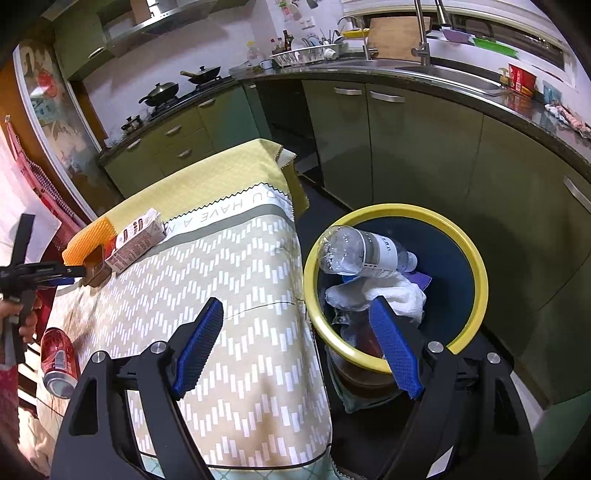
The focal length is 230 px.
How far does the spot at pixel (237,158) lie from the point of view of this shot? 400 mm
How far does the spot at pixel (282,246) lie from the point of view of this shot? 260 mm
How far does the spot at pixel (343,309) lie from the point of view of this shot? 303 mm
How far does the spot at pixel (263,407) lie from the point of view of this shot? 142 mm
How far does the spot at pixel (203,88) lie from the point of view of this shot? 1488 mm
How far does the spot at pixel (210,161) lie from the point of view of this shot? 414 mm
